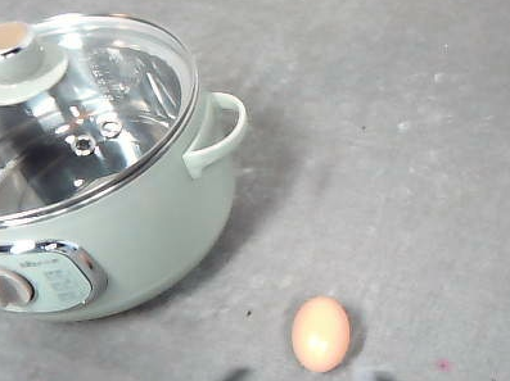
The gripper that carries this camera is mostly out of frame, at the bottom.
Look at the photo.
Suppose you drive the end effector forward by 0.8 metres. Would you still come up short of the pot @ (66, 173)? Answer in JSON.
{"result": false}
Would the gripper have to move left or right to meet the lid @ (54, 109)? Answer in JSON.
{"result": "left"}
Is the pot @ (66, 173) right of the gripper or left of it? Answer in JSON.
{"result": "left"}
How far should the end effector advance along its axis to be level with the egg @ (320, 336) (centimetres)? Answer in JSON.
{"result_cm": 24.6}
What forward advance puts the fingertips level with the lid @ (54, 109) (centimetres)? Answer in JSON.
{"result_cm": 38.4}
